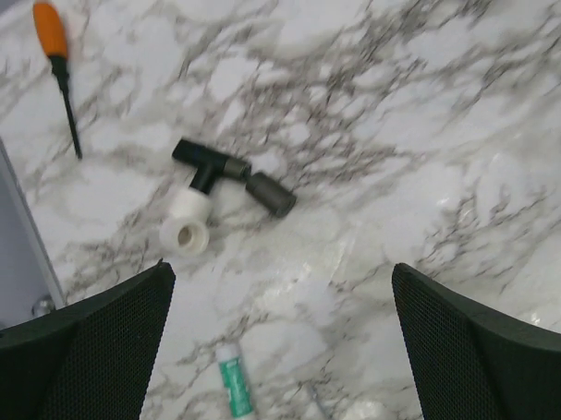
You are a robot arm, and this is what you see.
To center on the glue stick at (228, 357), the arm must translate left.
Measured along the approach axis, the fingertips are short of the glue stick at (228, 357) by 3.7 cm.
